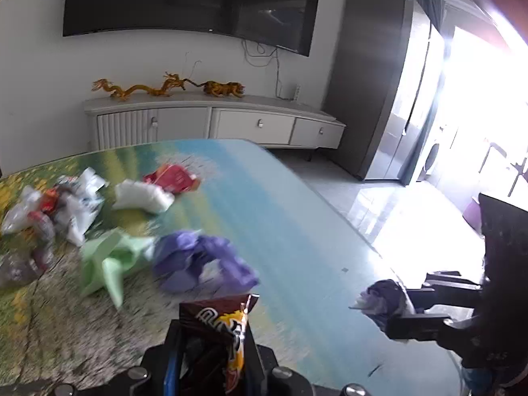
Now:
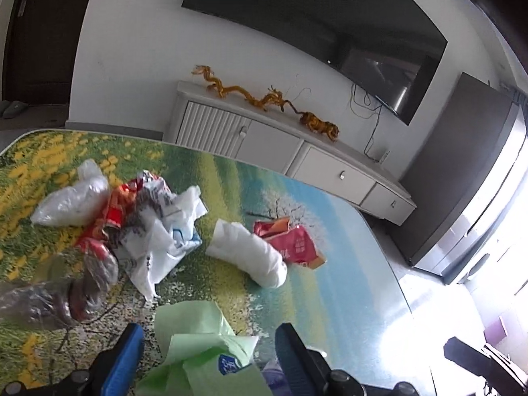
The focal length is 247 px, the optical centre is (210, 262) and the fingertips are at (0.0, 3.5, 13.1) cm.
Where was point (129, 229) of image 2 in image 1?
[58, 210]
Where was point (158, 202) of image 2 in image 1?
[68, 187]
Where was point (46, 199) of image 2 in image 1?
[6, 217]
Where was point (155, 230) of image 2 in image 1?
[69, 202]
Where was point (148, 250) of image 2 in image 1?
[70, 215]
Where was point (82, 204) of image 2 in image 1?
[28, 210]
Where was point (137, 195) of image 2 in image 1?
[57, 191]
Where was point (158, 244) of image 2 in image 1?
[74, 209]
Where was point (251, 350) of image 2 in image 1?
[142, 245]
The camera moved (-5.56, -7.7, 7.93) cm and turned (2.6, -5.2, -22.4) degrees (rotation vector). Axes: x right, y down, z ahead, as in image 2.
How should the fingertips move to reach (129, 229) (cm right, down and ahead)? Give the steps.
Match in image 1: (58, 210)
Lens distortion: too large to triangulate
Depth ≈ 16.1 cm
Right of the camera ≈ -5.5 cm
Down from the camera ≈ -2.2 cm
Offset = (right, down, depth) - fingertips = (-5.5, -2.2, 16.1) - (0.0, 3.5, 13.1) = (-5.5, -5.7, 3.0) cm
Between the fingers? no
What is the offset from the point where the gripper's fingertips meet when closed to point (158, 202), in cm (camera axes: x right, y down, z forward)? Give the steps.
Match in image 1: (68, 187)
Lens distortion: too large to triangulate
Depth ≈ 15.9 cm
Right of the camera = (x - centre x) * depth / focal length = (158 - 210) * 15.9 / 247 = -3.3 cm
Down from the camera = (y - centre y) * depth / focal length = (202 - 262) * 15.9 / 247 = -3.9 cm
Offset = (right, down, depth) - fingertips = (-3.3, -3.9, 15.9) - (0.0, 3.5, 13.1) = (-3.3, -7.4, 2.8) cm
Between the fingers? no
